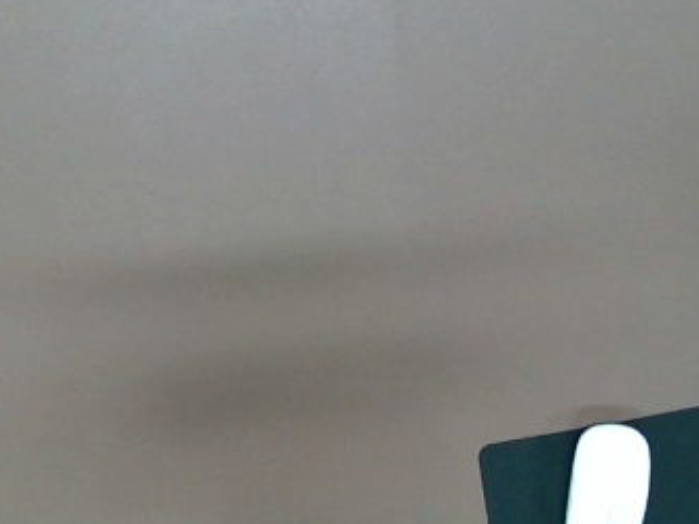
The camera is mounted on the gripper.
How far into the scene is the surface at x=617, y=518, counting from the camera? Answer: Roughly 64.1 cm.
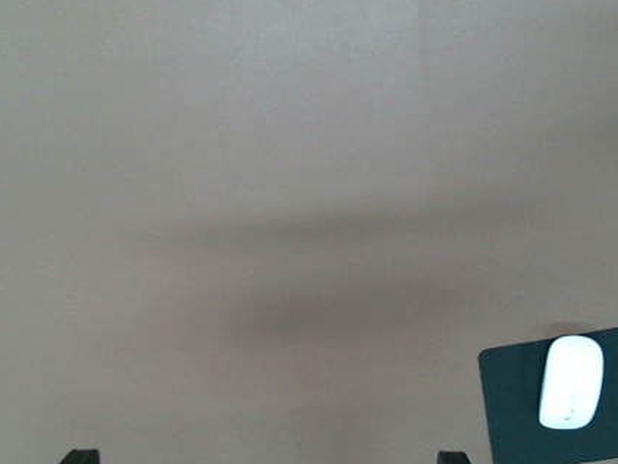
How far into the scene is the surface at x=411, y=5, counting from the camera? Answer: Roughly 53.3 cm.
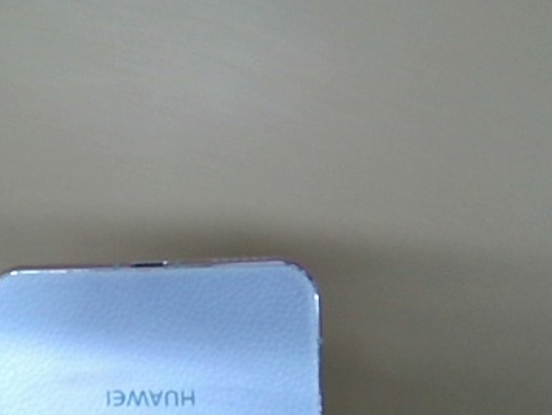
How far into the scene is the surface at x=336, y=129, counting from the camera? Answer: Roughly 25.4 cm.
